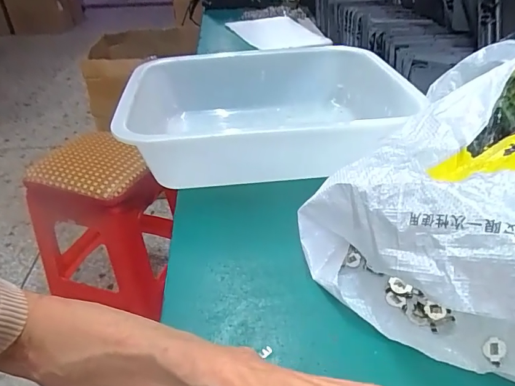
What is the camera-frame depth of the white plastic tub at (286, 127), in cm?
56.4
